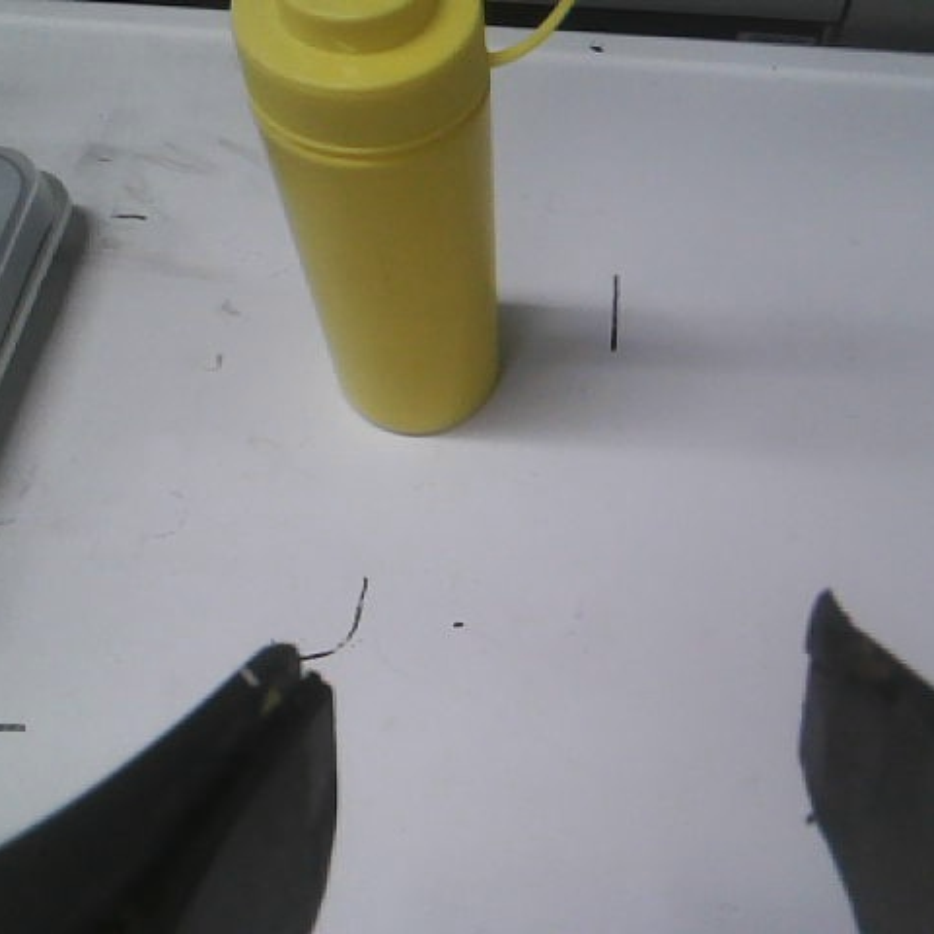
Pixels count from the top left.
For the bottle, what's the left/right correction for the gripper? Answer in a sentence. Answer: My estimate is 4 cm left.
Please estimate how far the bottle lies ahead of the gripper tips along its pointing axis. Tell me briefly. Answer: About 14 cm.
